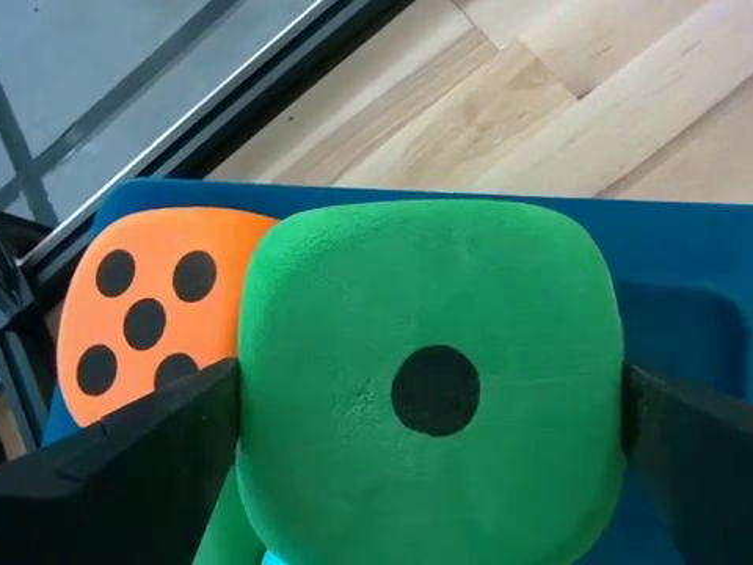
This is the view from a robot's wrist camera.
For the green die at pixel (x=425, y=410) to have a smaller x coordinate than the orange die at pixel (x=151, y=314), which way must the x-axis increase across the image: right or left? left
In a coordinate system for this image where y increases upward, would the green die at pixel (x=425, y=410) get a higher y value than the orange die at pixel (x=151, y=314)? no
If you reflected this image in a mirror held along its bottom edge, would the reflection show the orange die at pixel (x=151, y=314) to the right or left of the green die at pixel (x=425, y=410)? left
Viewed upside down, would the orange die at pixel (x=151, y=314) look lower in the photo than the green die at pixel (x=425, y=410)? yes
In a depth map coloured red for near and blue for far, would the orange die at pixel (x=151, y=314) be bluer than the green die at pixel (x=425, y=410)? yes
